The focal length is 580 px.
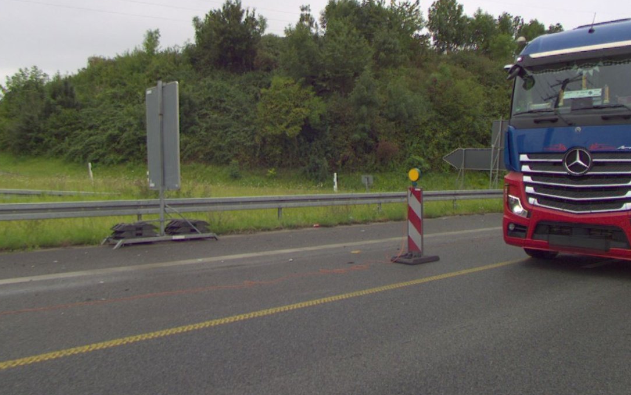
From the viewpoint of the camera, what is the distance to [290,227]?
46.4 feet

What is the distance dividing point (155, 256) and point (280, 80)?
32.8 metres

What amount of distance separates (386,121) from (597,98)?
32.2 meters

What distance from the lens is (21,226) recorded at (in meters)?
10.8

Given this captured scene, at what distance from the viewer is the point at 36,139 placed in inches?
1804

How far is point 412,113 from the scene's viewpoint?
141 feet

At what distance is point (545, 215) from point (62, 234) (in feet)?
28.0

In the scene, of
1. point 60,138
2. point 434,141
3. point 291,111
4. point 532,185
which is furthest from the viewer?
point 60,138

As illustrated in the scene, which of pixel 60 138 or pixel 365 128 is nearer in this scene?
pixel 365 128

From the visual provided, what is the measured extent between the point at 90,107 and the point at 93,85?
22.6 feet

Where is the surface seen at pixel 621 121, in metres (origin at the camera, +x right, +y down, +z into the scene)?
(4.19, -1.01, 8.43)

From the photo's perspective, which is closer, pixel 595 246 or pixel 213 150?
pixel 595 246

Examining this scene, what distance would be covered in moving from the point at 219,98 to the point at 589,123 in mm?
39423

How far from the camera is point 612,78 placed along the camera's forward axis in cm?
1047

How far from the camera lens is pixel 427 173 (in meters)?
40.9

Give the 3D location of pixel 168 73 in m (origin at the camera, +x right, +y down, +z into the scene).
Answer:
(-13.06, -10.62, 49.81)

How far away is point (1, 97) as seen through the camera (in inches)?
2113

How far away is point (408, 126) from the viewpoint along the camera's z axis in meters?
42.9

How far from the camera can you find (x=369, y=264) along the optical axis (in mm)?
9014

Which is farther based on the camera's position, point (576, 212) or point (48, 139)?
point (48, 139)

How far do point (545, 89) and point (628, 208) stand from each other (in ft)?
8.85

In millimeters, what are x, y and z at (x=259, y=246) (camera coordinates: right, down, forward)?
(-1052, 877, 10642)

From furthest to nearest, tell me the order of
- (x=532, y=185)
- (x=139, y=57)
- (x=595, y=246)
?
(x=139, y=57), (x=532, y=185), (x=595, y=246)
